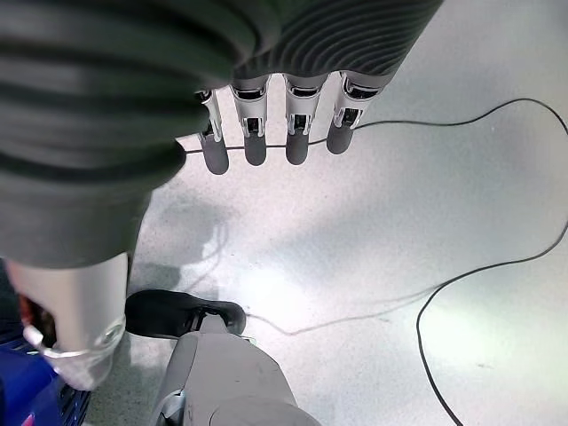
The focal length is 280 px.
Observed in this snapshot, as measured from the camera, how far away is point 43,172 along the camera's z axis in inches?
1.66

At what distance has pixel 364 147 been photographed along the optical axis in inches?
24.38

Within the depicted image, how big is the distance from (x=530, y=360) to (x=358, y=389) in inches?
18.10

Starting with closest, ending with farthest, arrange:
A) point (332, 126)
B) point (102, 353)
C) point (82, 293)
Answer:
point (82, 293) < point (102, 353) < point (332, 126)

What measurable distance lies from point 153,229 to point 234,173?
18.7 centimetres

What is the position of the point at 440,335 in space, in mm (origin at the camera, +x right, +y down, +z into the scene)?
(375, 239, 614)

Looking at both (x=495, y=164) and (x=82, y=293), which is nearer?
(x=82, y=293)

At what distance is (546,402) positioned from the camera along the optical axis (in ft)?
2.187

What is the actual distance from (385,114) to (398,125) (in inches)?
1.55

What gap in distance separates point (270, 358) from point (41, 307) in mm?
220

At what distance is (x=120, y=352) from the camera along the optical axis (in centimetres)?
46.6

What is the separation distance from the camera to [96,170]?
4.6 cm

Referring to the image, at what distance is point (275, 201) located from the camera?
1.854 ft

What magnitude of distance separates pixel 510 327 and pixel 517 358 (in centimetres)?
7.7

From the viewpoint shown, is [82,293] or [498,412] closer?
[82,293]

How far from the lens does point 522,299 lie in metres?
0.671

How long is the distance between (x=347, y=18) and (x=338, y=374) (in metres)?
0.617

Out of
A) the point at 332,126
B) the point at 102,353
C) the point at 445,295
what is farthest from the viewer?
the point at 445,295

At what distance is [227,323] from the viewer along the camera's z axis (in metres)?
0.459

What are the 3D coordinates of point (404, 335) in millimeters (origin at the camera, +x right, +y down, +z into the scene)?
(289, 235, 603)

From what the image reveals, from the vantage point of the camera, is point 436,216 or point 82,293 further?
point 436,216

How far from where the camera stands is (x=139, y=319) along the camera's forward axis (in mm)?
440

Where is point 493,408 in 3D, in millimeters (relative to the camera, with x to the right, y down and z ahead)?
(509, 417, 629)
